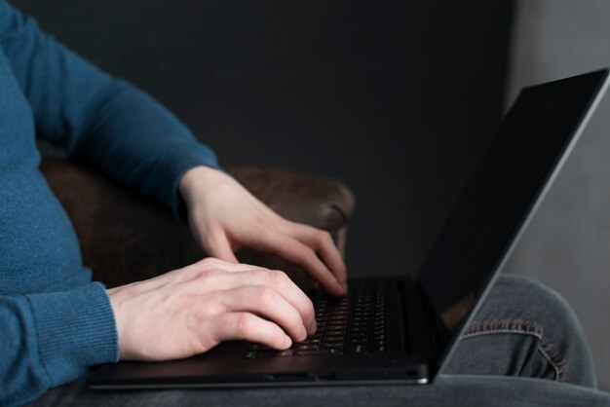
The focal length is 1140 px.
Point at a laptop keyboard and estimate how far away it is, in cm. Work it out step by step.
Position in the image: (340, 326)
Edges: (246, 357), (384, 309)
Apparent size = √((384 - 246)² + (357 - 309)²) = 146 px
Physical size ≈ 10.8 cm
Distance = focal length × physical size / apparent size = 1140 × 10.8 / 146 = 84.3 cm
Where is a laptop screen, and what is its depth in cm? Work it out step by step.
Position in the image: (505, 193)
Edges: (435, 313), (601, 70)
Apparent size = √((601 - 435)² + (313 - 70)²) = 294 px
Physical size ≈ 21.0 cm
Distance = focal length × physical size / apparent size = 1140 × 21.0 / 294 = 81.4 cm
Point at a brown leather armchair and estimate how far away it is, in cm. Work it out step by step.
Position in the image: (164, 238)
Edges: (73, 223), (351, 208)
Apparent size = √((351 - 73)² + (223 - 208)²) = 278 px
Physical size ≈ 26.6 cm
Distance = focal length × physical size / apparent size = 1140 × 26.6 / 278 = 109.1 cm
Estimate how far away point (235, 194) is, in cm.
101.1
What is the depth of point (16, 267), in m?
0.86
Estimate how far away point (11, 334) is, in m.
0.73
